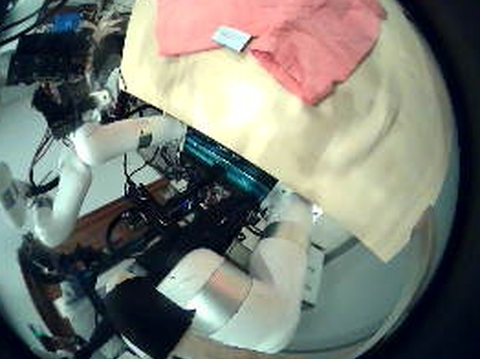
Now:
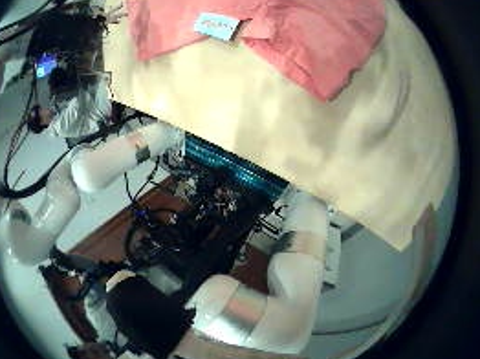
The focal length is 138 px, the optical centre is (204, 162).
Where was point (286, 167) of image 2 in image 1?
[275, 164]
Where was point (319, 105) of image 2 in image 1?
[307, 110]
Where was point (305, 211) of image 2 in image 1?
[290, 207]
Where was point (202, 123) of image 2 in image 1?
[205, 119]
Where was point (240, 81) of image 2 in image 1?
[243, 86]
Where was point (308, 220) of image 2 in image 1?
[293, 213]
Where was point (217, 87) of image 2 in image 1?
[223, 88]
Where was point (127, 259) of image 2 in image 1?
[106, 247]
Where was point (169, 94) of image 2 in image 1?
[179, 91]
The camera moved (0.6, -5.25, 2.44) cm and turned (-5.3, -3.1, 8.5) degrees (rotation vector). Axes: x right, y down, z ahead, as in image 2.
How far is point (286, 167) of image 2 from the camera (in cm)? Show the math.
Match in image 1: (275, 164)
Lens distortion: too large to triangulate
Depth ≈ 23.8 cm
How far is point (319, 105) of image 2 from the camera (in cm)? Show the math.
Match in image 1: (307, 110)
Lens distortion: too large to triangulate
Depth ≈ 15.6 cm
